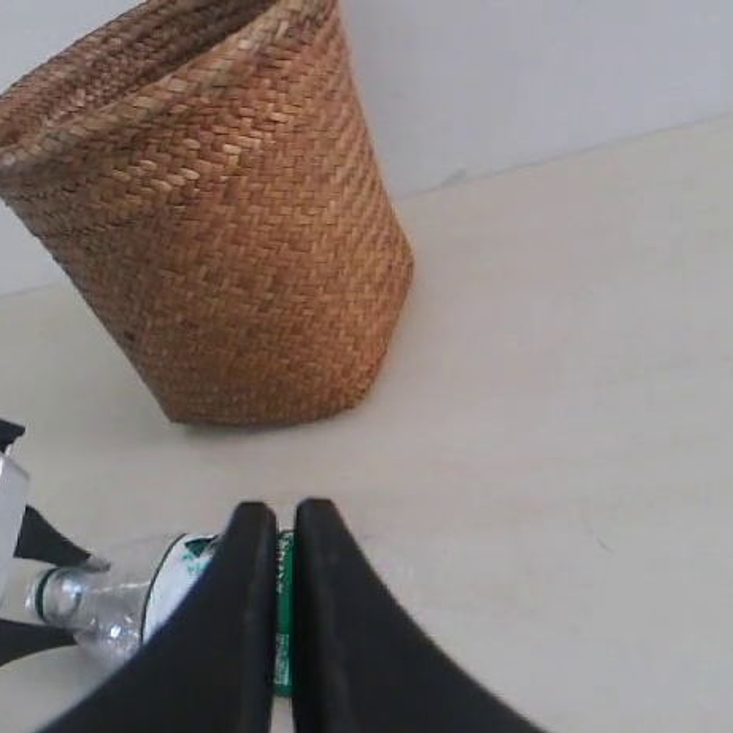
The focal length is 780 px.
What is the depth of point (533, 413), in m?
0.444
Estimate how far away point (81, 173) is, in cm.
40.2
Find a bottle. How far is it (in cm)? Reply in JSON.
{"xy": [122, 595], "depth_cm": 43.5}
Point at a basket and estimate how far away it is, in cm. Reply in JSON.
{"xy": [211, 238], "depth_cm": 43.0}
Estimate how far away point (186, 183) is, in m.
0.406
